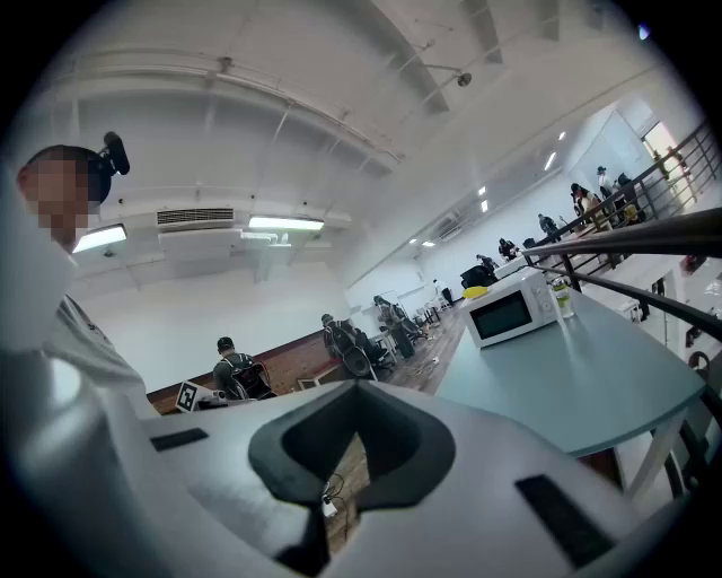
- front-most of the point at x=406, y=226, the microwave at x=514, y=308: microwave at x=514, y=308
- camera range to the point at x=293, y=358 (m): 2.9
- the point at x=232, y=158 depth estimate (m): 1.4
- the point at x=484, y=317 depth from viewpoint (m): 0.7
- lens-to-point at x=429, y=272 distance (m): 6.6
- the point at x=434, y=148 depth (m): 2.2
- camera range to the point at x=451, y=146 (m): 2.1
